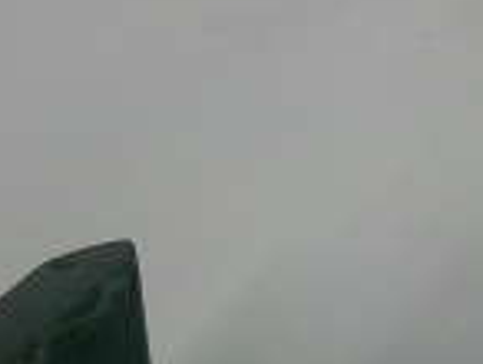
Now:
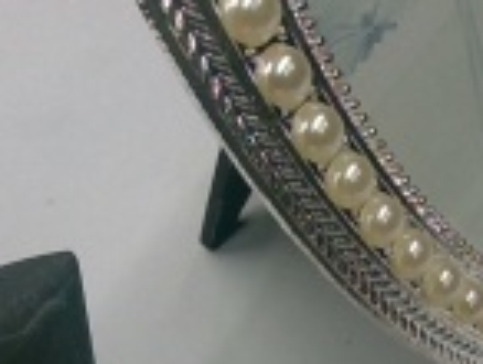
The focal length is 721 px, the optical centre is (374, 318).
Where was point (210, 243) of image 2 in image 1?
out of view
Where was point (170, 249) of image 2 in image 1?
out of view
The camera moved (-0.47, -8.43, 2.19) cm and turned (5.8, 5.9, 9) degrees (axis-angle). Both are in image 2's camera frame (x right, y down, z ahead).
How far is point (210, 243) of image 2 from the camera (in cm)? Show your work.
Match in image 1: out of view, so can't triangulate
Estimated depth ~ 21.0 cm
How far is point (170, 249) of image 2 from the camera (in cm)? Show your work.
Match in image 1: out of view, so can't triangulate
Estimated depth ~ 21.3 cm
